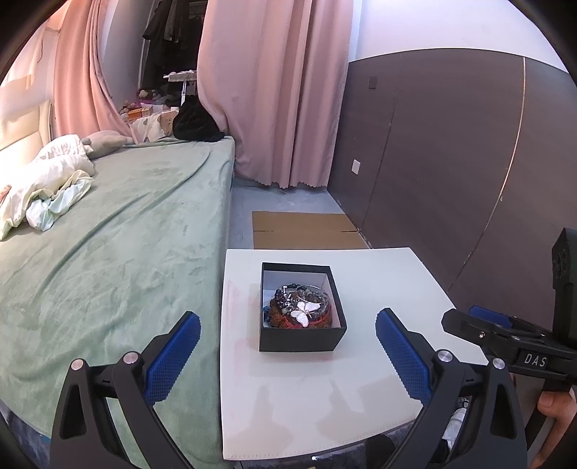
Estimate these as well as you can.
Along the camera's viewing axis, the tangled jewelry at (x=300, y=307) is 29.5 centimetres out.
From where the picture was taken, the spot at pixel (x=278, y=80) is about 124.5 centimetres away.
The camera is separated from the spot at pixel (x=232, y=66) by 111.7 centimetres.
Seen from the camera, the spot at pixel (x=373, y=122) lies at a depth of 114.8 centimetres.
The distance between the lens and the spot at pixel (x=413, y=100) is 78.4 centimetres.
